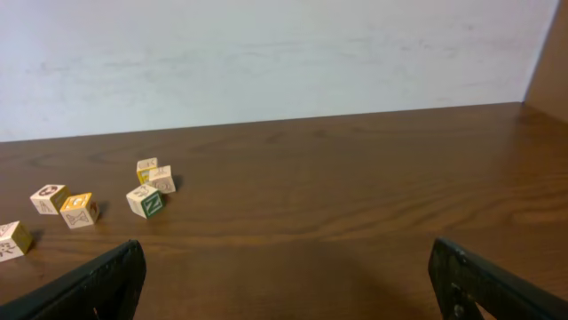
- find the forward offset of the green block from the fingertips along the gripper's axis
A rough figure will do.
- 24 cm
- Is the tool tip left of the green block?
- no
